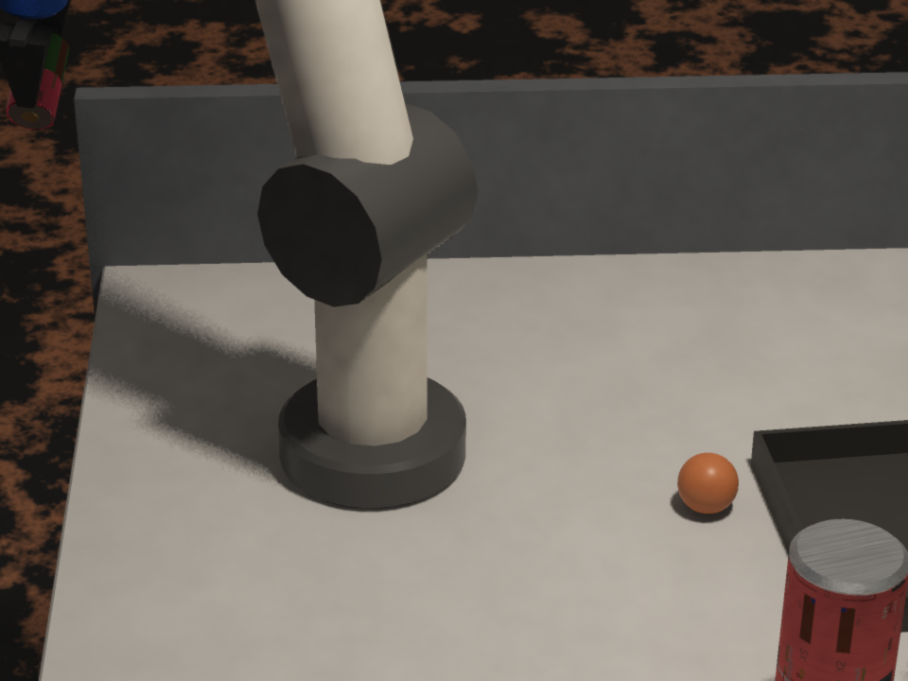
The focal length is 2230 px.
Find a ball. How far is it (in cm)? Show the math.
Position in the image: (707, 482)
Opposite edges: (686, 461), (730, 505)
Span in pixels = √((730 − 686)² + (505 − 461)²) = 62 px
Physical span ≈ 3.9 cm
Distance from the camera = focal length × physical span / span in pixels = 2230 × 3.9 / 62 = 140.3 cm
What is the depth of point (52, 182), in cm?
343.7
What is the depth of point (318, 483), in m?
1.454
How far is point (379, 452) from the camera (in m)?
1.451
